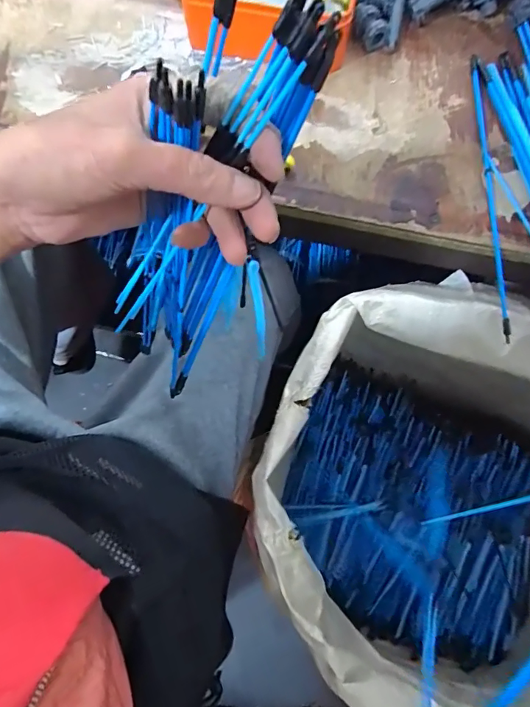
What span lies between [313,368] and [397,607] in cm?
39.6

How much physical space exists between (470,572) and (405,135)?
0.520 m

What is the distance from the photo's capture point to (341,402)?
61.6cm

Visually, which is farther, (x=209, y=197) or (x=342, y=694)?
(x=342, y=694)

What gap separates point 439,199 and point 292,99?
8.64 inches

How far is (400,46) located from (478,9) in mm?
83

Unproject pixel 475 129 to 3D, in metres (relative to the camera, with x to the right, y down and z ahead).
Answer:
(0.182, -0.194, 0.385)

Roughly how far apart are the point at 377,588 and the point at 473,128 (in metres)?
0.536

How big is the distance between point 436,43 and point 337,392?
400 millimetres

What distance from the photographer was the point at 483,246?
1.187ft

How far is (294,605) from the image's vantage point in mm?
339

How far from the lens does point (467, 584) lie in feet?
1.845

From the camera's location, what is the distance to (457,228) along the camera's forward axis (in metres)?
0.364

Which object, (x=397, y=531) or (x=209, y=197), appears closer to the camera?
(x=209, y=197)

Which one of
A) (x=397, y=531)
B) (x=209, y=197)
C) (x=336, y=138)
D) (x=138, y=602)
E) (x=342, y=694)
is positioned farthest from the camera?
(x=397, y=531)

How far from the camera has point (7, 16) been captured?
0.418m

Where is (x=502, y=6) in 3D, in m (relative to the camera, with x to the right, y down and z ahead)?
(0.219, -0.320, 0.411)

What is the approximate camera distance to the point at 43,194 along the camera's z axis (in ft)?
0.653

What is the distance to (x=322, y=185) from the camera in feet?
1.219

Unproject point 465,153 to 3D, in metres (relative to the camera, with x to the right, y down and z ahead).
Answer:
(0.172, -0.171, 0.381)

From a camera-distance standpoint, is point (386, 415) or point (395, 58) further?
point (386, 415)

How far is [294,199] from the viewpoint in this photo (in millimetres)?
368

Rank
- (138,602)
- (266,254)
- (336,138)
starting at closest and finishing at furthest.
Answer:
1. (138,602)
2. (336,138)
3. (266,254)
